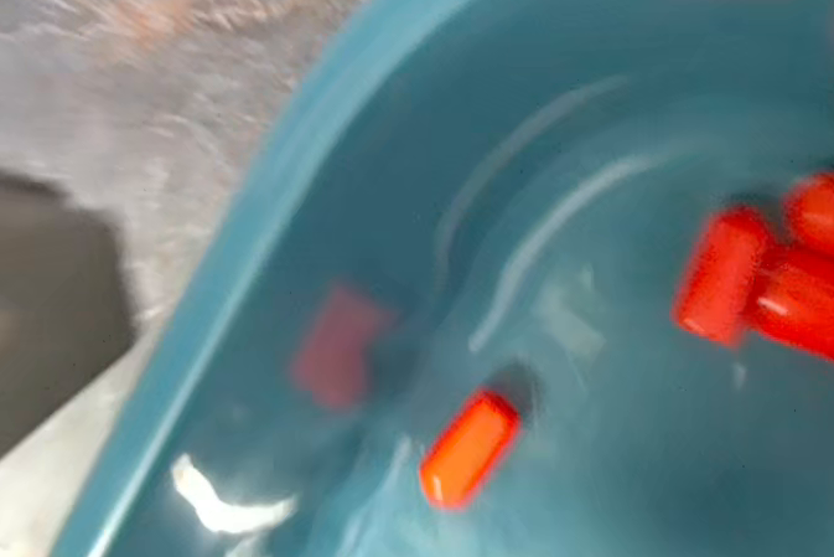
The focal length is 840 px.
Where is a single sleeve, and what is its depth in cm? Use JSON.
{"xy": [470, 449], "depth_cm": 13.1}
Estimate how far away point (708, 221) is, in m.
0.123
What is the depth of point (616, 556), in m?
0.132
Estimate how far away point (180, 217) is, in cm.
14.7
